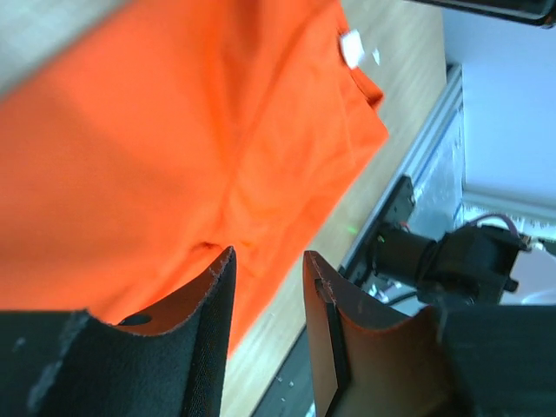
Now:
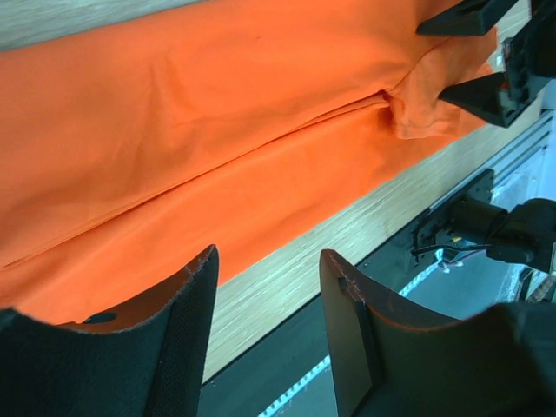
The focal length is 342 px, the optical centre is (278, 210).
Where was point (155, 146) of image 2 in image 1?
out of view
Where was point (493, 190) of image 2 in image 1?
[414, 193]
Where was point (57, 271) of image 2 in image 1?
out of view
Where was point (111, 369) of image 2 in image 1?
on the gripper
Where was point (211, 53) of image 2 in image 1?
out of view
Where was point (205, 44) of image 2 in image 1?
out of view
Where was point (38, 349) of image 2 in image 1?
on the gripper
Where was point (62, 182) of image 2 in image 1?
out of view
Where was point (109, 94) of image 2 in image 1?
out of view
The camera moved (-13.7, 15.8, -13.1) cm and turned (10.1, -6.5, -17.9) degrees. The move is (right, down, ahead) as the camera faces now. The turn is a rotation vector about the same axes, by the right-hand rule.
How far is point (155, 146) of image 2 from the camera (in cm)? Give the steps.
Same point in image 1: out of view, so can't triangulate
Estimated depth ~ 23.7 cm
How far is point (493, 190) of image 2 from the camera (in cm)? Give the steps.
Same point in image 1: (414, 193)
Lens distortion: small
With the camera's turn undone = (414, 193) rotated by (-10.1, 6.5, 17.9) degrees = (453, 306)
Shift in y = 306 - 190 = 116 px
Pixels from centre = 306 - 210 = 96 px
Depth = (focal length * move down - pixels from centre * move ahead) / shift = (342 * 15.8 - 96 * (-13.1)) / 116 = (5403.6 - (-1257.6)) / 116 = 6661.2 / 116 = 57.4 cm
